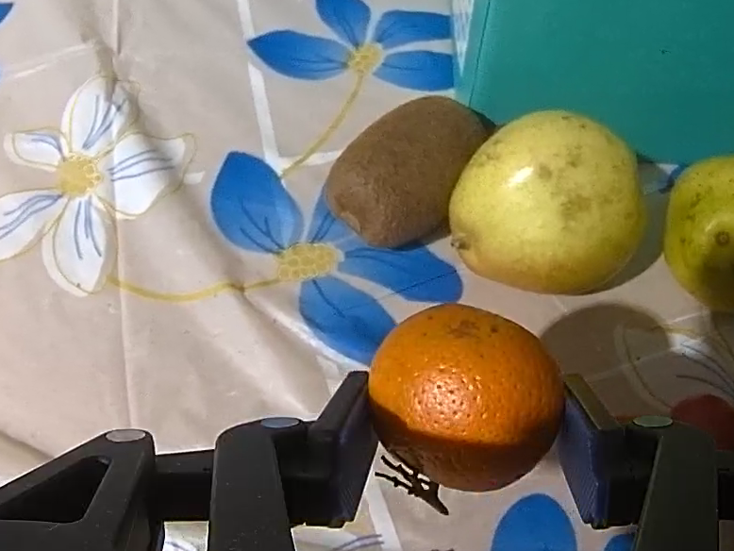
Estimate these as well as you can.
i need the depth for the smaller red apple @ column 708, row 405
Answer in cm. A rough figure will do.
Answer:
Estimated at 21 cm.
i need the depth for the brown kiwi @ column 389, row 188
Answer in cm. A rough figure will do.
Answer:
Estimated at 24 cm.
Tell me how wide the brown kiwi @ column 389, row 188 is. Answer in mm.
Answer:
I'd estimate 39 mm.
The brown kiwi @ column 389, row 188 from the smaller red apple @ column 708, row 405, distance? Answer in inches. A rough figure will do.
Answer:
It's about 5 in.
